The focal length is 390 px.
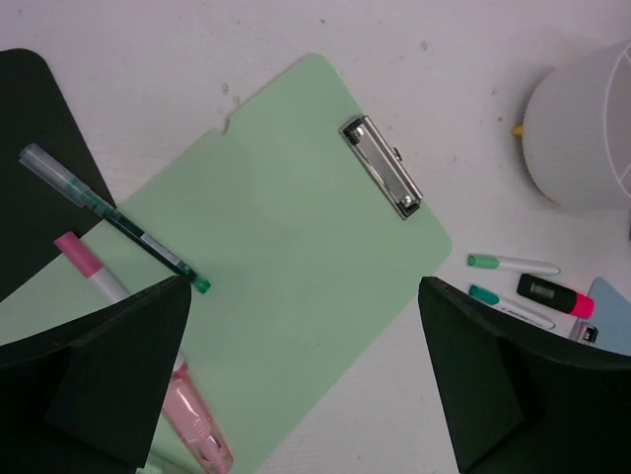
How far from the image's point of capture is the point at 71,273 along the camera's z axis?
25.0 cm

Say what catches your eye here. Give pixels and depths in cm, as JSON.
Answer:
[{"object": "green clipboard", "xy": [286, 197], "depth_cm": 30.3}, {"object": "green pen", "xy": [113, 219], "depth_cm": 25.1}, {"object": "pink highlighter", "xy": [187, 405], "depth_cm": 27.1}]

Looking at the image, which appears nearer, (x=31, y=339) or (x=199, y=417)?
(x=31, y=339)

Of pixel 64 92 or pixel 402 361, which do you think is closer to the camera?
pixel 64 92

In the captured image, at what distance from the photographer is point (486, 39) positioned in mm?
368

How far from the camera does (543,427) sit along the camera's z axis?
69 millimetres

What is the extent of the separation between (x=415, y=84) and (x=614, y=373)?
33.2 cm

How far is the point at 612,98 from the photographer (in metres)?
0.321

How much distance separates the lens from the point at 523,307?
0.401 meters

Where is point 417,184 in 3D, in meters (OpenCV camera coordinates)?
(0.090, -0.052, 0.348)

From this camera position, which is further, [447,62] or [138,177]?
[447,62]

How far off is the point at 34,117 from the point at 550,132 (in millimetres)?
397

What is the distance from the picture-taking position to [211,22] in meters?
0.274

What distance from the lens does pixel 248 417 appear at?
30.3cm

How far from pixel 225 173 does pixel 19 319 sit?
0.162m

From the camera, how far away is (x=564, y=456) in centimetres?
6.7

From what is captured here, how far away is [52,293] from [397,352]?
0.902 ft

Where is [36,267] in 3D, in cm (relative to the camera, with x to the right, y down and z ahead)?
(-17.9, 1.6, 24.3)
